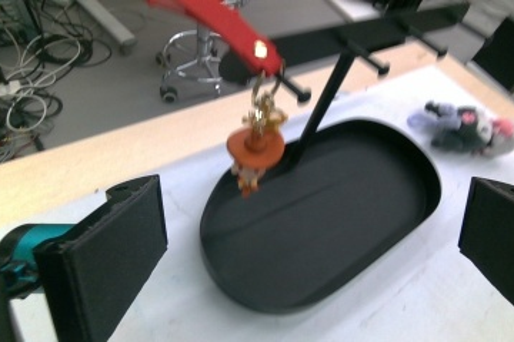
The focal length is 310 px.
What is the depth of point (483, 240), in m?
0.09
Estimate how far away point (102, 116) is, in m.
1.14
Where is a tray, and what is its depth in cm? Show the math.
Location: (379, 235)
Edges: (286, 145), (349, 279)
Span in the image = √((349 − 286)² + (279 − 145)²) = 148 px
True span ≈ 15.6 cm
Depth = focal length × true span / span in the image = 310 × 15.6 / 148 = 32.7 cm
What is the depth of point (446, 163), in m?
0.44
